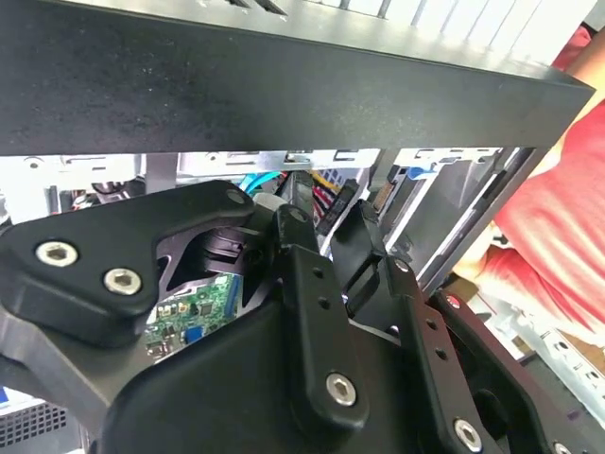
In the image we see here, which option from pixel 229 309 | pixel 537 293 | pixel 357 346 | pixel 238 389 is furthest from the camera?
pixel 537 293

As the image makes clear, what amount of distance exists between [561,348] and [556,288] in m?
1.707

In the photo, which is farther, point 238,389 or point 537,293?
point 537,293

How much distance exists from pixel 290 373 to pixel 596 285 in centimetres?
78.2

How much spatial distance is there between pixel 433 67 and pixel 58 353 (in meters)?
0.138

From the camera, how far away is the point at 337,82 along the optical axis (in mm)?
118

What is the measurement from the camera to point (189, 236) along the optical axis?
96 millimetres

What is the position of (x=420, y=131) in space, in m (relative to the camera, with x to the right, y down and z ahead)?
(0.049, -0.038, 0.155)

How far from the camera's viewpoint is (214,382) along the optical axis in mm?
66

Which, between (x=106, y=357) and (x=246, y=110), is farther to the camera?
(x=246, y=110)

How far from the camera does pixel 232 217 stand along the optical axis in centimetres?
10.6

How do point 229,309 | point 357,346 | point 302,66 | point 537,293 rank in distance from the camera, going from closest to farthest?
point 357,346 < point 302,66 < point 229,309 < point 537,293

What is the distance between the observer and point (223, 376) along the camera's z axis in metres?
0.067

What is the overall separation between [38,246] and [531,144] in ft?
0.759

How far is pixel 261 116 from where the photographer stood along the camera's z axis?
114 mm

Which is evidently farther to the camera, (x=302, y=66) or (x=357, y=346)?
(x=302, y=66)

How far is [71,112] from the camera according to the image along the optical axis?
0.287 feet

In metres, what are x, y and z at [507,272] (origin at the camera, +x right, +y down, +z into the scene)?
(0.436, 0.103, 0.788)

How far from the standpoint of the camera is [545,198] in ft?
2.268

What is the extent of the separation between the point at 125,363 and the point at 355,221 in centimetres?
10.1

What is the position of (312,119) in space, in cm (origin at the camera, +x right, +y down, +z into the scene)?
(0.4, -3.5, 12.4)

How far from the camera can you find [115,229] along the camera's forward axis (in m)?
0.080

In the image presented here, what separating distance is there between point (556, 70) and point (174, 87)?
0.725ft
